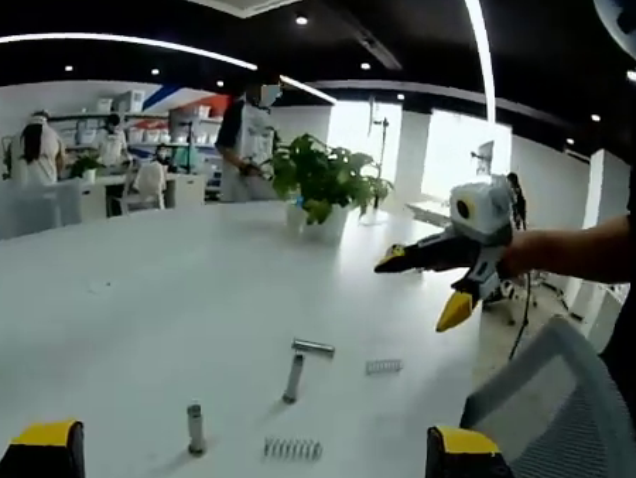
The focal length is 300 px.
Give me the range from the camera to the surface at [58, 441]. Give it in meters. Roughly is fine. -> 0.05 meters.
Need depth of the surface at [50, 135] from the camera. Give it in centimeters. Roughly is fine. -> 144 centimeters.
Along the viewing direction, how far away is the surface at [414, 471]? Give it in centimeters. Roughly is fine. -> 20 centimeters.
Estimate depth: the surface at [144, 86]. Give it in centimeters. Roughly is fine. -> 419 centimeters.
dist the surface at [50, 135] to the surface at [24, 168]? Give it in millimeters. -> 322 millimeters.
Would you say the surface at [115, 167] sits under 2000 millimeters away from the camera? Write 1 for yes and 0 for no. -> 0
